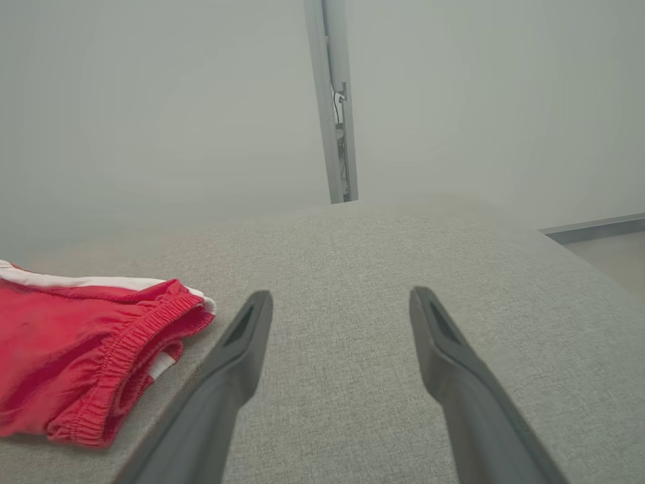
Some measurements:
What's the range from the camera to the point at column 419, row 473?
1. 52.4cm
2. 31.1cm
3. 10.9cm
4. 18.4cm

4

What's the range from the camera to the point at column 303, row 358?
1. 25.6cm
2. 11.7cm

1

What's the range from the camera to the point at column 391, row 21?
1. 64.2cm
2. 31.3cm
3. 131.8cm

1

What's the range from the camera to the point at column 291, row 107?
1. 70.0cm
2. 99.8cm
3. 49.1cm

1

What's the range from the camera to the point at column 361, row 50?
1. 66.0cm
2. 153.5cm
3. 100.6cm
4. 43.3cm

1

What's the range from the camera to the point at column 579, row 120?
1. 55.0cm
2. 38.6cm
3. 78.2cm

3

